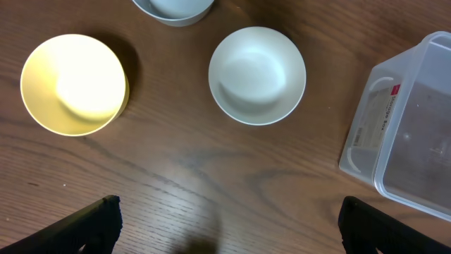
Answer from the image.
(1) Any idea how far the white bowl located at x=257, y=66 is from the yellow bowl located at x=74, y=84?
a. 12 centimetres
b. 25 centimetres
c. 51 centimetres
Solution: b. 25 centimetres
(2) Give your best guess for how wide the white bowl located at x=257, y=66 is.
a. 12 centimetres
b. 2 centimetres
c. 4 centimetres
d. 7 centimetres
Solution: a. 12 centimetres
(3) Please tell me the depth of the yellow bowl located at x=74, y=84 as seen from the camera.
a. 18 centimetres
b. 31 centimetres
Solution: b. 31 centimetres
